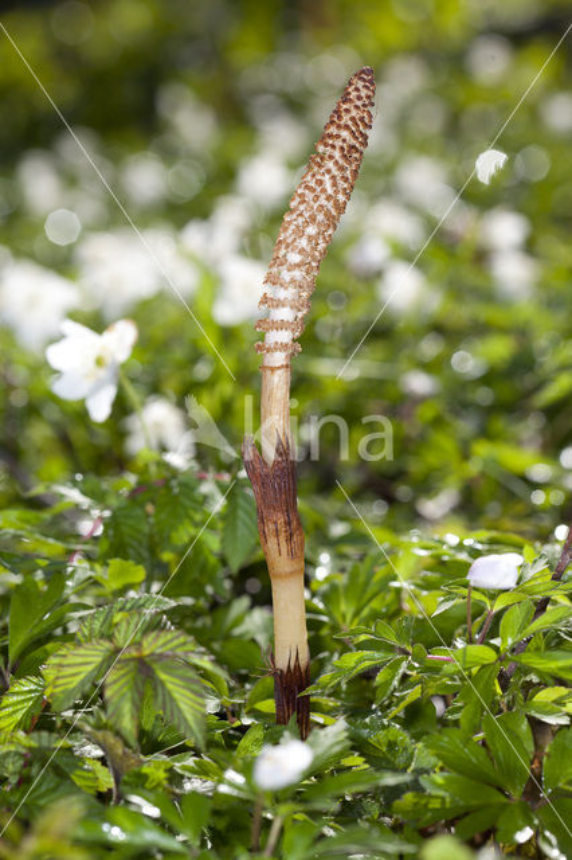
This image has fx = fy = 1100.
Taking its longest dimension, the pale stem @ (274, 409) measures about three centimetres.
